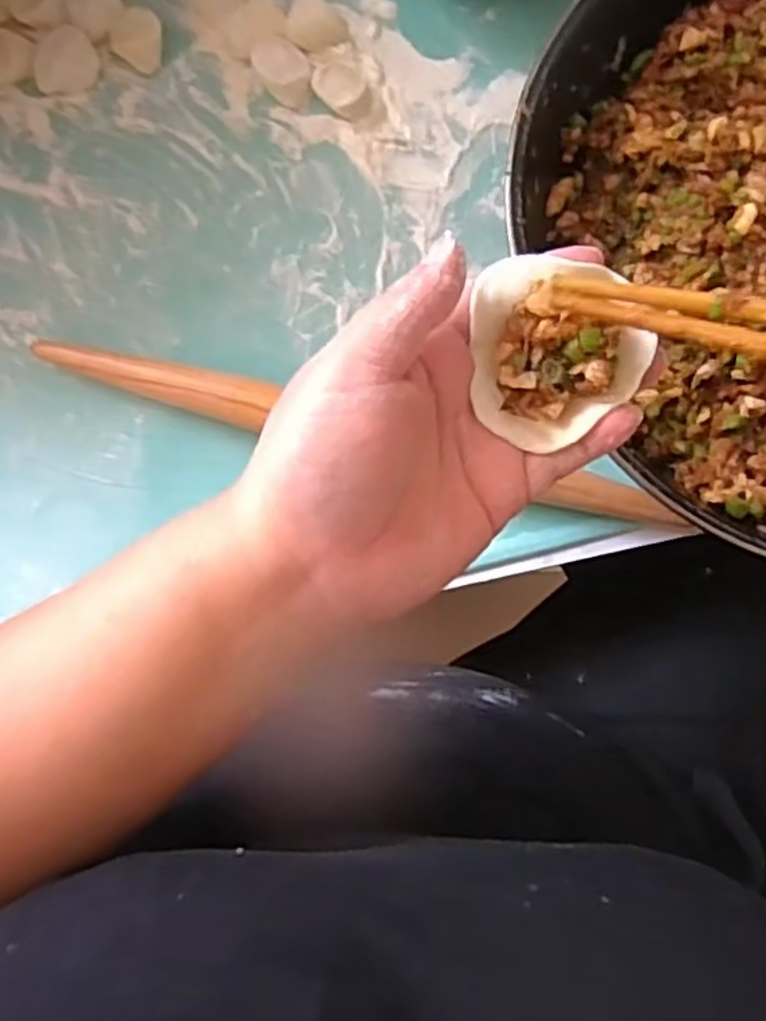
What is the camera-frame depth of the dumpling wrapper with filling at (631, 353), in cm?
25.8
